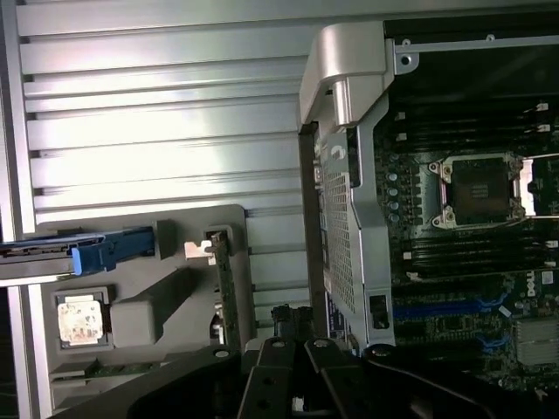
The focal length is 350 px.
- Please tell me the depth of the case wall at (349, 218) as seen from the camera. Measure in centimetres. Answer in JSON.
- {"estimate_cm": 21.6}
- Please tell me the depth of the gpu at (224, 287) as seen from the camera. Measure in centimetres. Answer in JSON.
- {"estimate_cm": 29.2}
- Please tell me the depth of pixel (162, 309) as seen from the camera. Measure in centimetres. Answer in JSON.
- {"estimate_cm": 24.4}
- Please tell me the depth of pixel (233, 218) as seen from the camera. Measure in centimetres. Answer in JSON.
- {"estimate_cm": 36.0}
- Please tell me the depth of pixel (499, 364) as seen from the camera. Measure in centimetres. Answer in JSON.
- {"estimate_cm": 35.3}
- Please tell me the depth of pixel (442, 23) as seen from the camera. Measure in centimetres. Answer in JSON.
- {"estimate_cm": 19.5}
